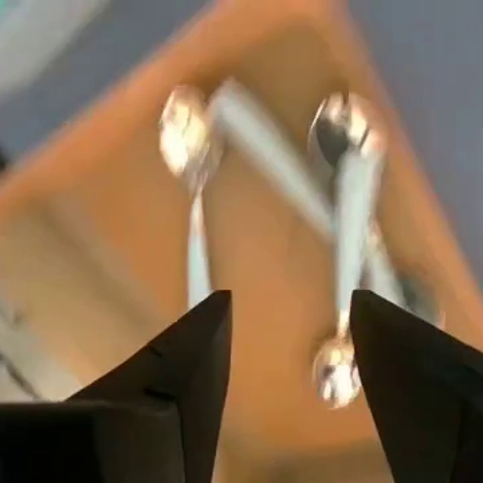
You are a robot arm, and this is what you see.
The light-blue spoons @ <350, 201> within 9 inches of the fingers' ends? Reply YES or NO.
YES
